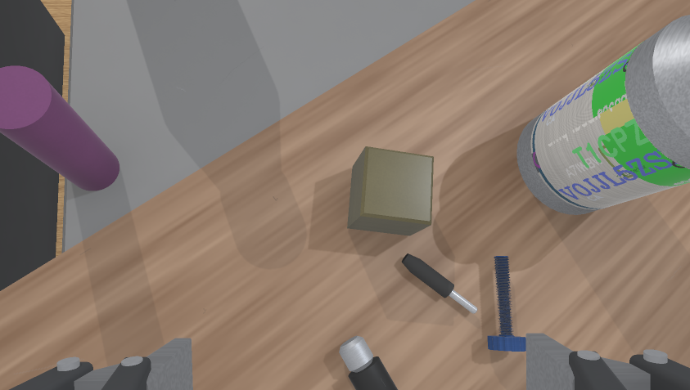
Checking: how far is the bottle at pixel (616, 130) from my camera right now? Answer in millimetres. Return JSON.

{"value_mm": 201}

I wonder if the bolt at pixel (504, 311) is further away from the camera than the cylinder at pixel (51, 129). Return JSON.

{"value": true}

Camera distance of the plug at pixel (365, 367)? Answer in millimetres. Return JSON.

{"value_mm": 214}

Which would the camera see as farther away: the spot at pixel (481, 218) or the spot at pixel (382, 177)? Return JSON.

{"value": "spot at pixel (481, 218)"}

Distance from camera to the block at pixel (391, 192): does it exceed 100 mm? Return JSON.

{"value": true}

